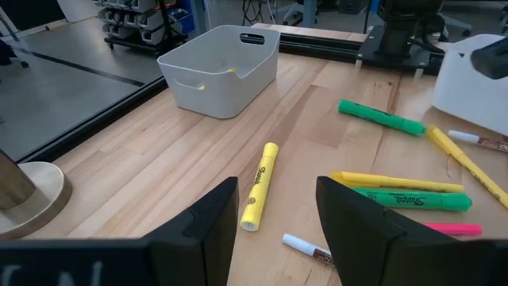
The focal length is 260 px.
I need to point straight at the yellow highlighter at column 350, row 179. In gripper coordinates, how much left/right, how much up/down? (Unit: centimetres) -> Right: 9.5 cm / down: 7.8 cm
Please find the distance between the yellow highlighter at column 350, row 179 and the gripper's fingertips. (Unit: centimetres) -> 20.2 cm
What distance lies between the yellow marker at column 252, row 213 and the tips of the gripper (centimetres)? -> 15.3 cm
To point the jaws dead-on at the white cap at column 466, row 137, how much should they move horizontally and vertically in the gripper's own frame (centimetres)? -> Right: 26.4 cm / down: 4.9 cm
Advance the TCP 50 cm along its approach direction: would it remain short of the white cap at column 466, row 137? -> No
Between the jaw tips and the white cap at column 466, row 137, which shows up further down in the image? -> The jaw tips
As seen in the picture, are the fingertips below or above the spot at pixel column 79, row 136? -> Below
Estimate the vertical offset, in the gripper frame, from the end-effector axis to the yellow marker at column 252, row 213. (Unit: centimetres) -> Down: 9.4 cm
